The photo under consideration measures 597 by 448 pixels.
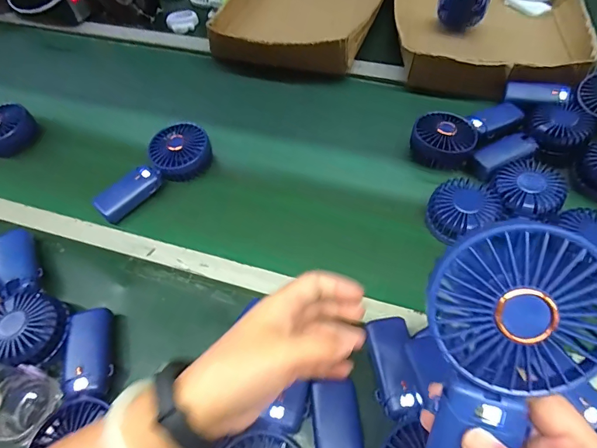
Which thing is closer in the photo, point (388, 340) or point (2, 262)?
point (388, 340)

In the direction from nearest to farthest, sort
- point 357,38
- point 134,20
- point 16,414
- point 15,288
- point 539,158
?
point 16,414 < point 15,288 < point 539,158 < point 357,38 < point 134,20

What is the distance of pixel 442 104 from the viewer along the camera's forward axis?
66.7 centimetres

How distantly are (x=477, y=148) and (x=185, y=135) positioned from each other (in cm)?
41.7

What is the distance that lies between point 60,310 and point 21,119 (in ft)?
1.14

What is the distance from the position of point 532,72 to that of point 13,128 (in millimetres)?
799

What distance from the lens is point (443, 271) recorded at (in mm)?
197

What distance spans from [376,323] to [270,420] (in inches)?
5.52

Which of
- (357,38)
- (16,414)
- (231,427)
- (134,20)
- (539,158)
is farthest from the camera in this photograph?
(134,20)

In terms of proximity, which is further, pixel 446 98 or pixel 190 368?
pixel 446 98

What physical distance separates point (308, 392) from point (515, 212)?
1.085 feet

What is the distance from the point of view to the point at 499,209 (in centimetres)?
47.4

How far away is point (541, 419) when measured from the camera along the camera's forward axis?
206 millimetres

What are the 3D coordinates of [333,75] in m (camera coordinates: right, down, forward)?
(0.064, -0.268, 0.691)

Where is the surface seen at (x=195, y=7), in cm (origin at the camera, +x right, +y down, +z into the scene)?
(-22.4, -47.4, 83.5)

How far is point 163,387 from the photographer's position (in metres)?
0.24

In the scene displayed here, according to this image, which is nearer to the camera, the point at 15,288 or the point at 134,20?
the point at 15,288

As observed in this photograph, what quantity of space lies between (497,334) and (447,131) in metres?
0.41

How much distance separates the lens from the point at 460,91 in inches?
24.90

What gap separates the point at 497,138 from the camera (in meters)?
0.56

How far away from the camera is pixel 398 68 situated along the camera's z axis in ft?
2.17

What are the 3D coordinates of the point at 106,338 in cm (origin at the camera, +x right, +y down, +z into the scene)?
(-20.6, 12.3, 40.9)

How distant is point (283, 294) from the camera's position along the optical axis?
0.27m
